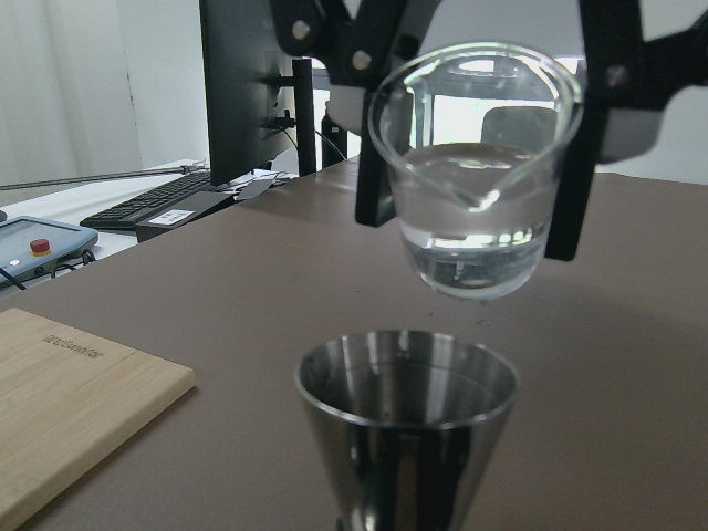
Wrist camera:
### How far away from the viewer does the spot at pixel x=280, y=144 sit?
The camera is 116.4 cm from the spot at pixel x=280, y=144.

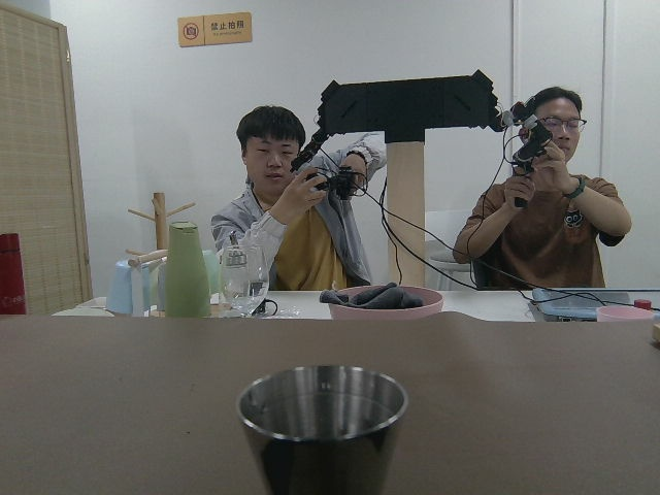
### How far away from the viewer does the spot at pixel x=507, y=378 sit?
The camera is 43.2 cm from the spot at pixel x=507, y=378.

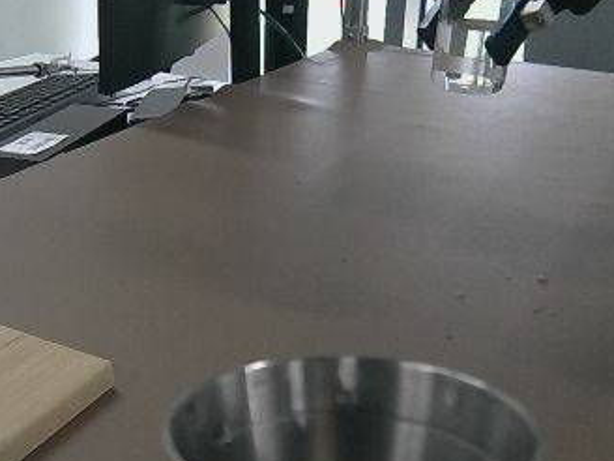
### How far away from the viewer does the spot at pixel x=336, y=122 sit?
The camera is 100.2 cm from the spot at pixel x=336, y=122.

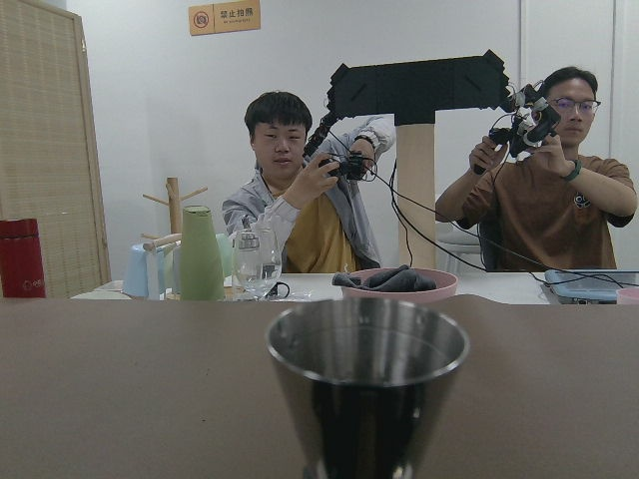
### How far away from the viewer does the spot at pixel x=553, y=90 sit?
The camera is 141.4 cm from the spot at pixel x=553, y=90.

